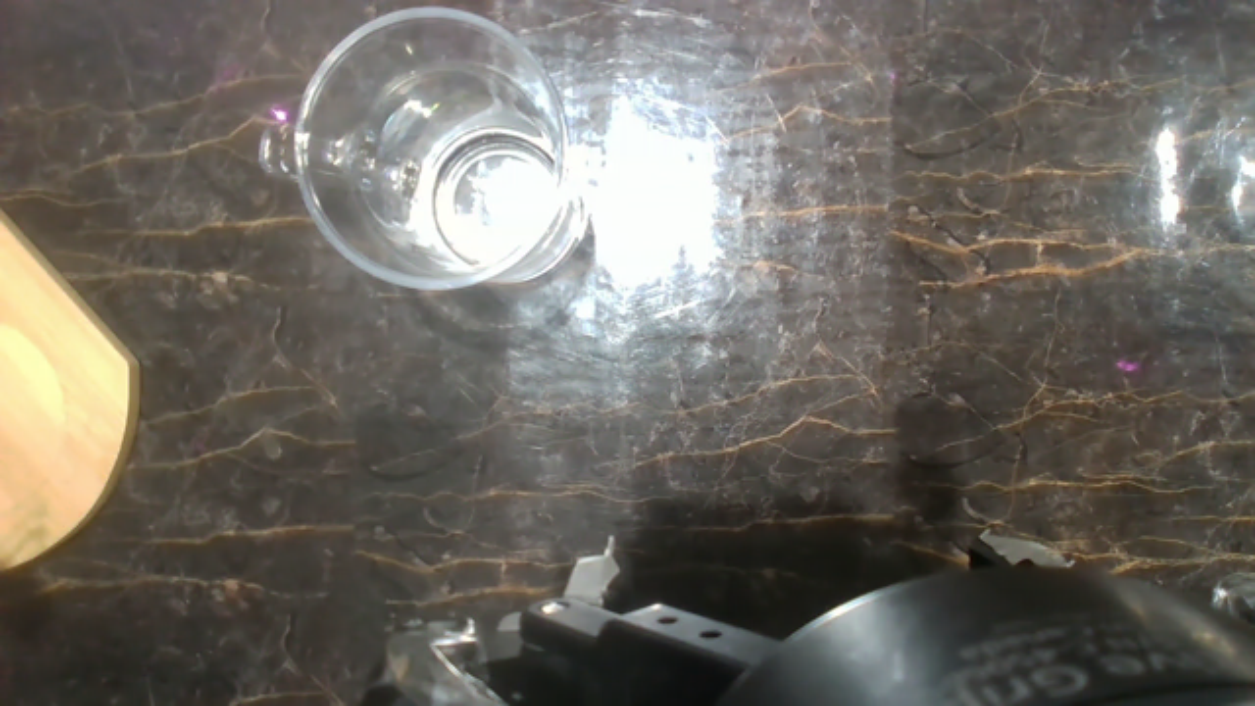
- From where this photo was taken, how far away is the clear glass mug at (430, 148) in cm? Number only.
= 42
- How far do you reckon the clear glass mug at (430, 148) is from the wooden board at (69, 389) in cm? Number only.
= 20
